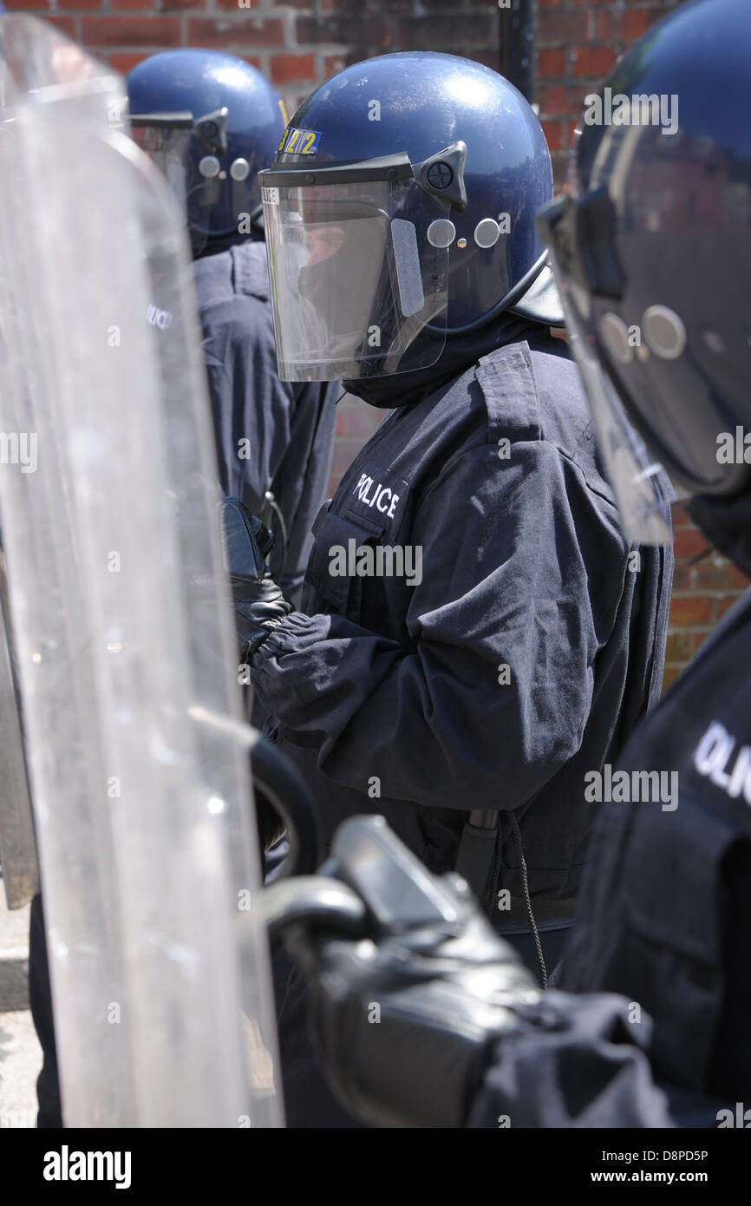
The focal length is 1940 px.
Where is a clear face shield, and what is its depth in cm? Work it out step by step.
Location: (603, 392)
Edges: (547, 206), (654, 541)
Apparent size = √((654 - 547)² + (541 - 206)²) = 352 px
Real size ≈ 23.9 cm
Depth = focal length × real size / apparent size = 1940 × 23.9 / 352 = 131.7 cm
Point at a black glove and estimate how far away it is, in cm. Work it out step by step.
Location: (408, 986)
Edges: (379, 818), (429, 1124)
Apparent size = √((429 - 379)² + (1124 - 818)²) = 310 px
Real size ≈ 17.8 cm
Depth = focal length × real size / apparent size = 1940 × 17.8 / 310 = 111.4 cm
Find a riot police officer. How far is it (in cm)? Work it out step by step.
Location: (447, 509)
Edges: (339, 1117), (419, 53)
Apparent size = √((419 - 339)² + (1117 - 53)²) = 1067 px
Real size ≈ 91.9 cm
Depth = focal length × real size / apparent size = 1940 × 91.9 / 1067 = 167.1 cm
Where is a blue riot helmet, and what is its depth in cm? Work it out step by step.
Location: (404, 217)
Edges: (317, 379), (484, 68)
Apparent size = √((484 - 317)² + (379 - 68)²) = 353 px
Real size ≈ 31.7 cm
Depth = focal length × real size / apparent size = 1940 × 31.7 / 353 = 174.2 cm
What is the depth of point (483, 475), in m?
1.584
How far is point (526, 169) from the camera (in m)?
1.747
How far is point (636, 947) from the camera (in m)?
1.156
